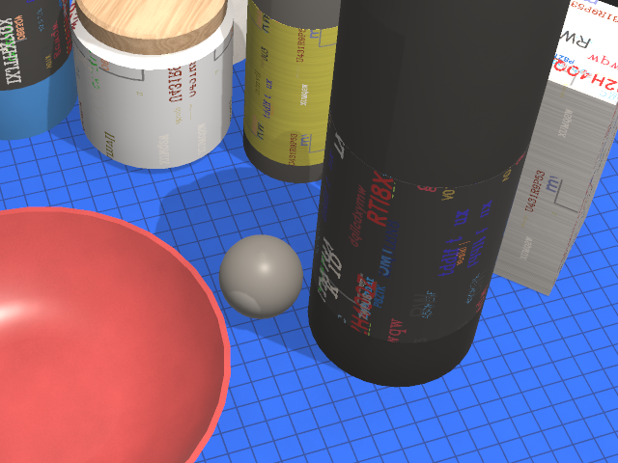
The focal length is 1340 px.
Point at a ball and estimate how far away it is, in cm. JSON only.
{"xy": [261, 276], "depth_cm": 65.7}
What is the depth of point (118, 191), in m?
0.735
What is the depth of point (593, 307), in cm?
70.6
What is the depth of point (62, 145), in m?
0.753
